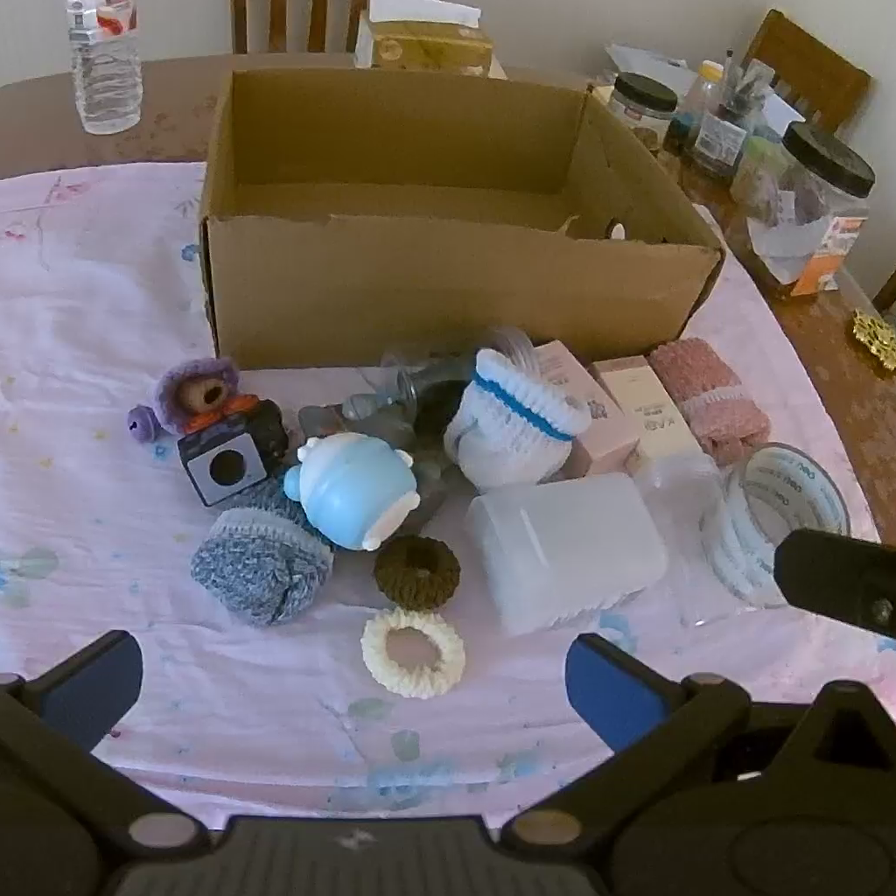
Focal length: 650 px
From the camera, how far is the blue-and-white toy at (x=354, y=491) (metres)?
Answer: Somewhere near 0.254 m.
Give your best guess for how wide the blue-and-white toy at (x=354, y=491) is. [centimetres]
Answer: About 5.3 cm across.
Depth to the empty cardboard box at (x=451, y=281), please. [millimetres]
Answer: Its depth is about 325 mm.
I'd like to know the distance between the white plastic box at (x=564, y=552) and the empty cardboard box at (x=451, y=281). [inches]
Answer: 5.9 in or so.
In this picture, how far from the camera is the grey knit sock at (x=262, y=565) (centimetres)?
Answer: I'd say 26.1 cm.
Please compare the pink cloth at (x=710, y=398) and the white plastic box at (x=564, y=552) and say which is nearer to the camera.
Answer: The white plastic box is closer to the camera.
